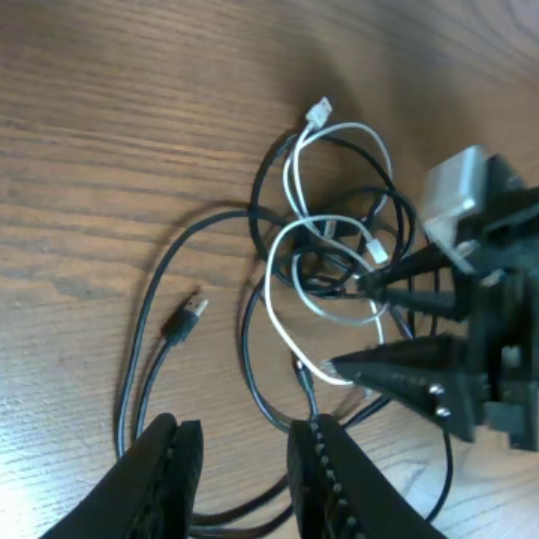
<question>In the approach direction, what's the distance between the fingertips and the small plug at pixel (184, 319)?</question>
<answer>about 0.181 m</answer>
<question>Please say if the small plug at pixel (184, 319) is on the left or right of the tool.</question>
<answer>left</answer>
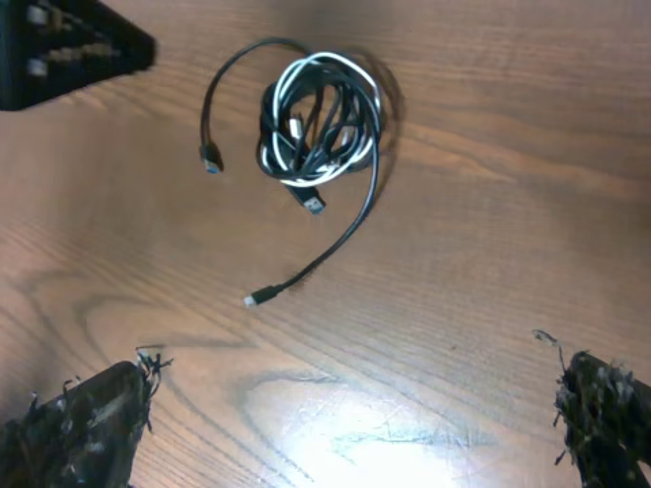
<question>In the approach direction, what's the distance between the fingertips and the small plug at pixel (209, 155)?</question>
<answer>about 0.345 m</answer>
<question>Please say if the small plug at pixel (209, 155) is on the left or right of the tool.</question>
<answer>left</answer>
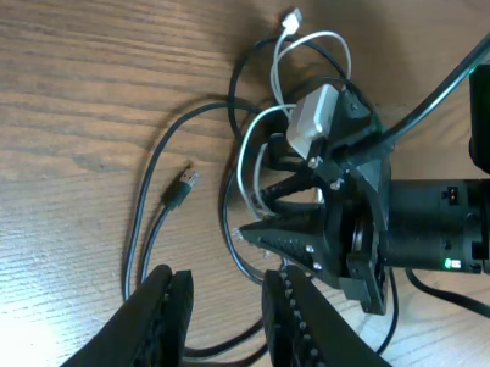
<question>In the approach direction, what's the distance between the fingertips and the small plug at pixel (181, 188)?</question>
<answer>about 0.180 m</answer>
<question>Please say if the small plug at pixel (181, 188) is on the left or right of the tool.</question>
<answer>left</answer>
